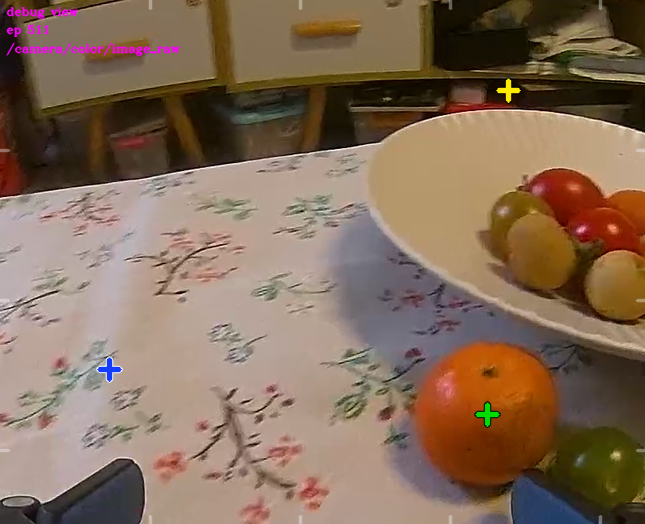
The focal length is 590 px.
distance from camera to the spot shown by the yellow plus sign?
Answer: Around 45.9 inches
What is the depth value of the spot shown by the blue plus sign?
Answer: Around 8.3 inches
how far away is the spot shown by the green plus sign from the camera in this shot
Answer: Around 5.8 inches
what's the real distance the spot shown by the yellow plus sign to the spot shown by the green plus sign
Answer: Around 45.3 inches
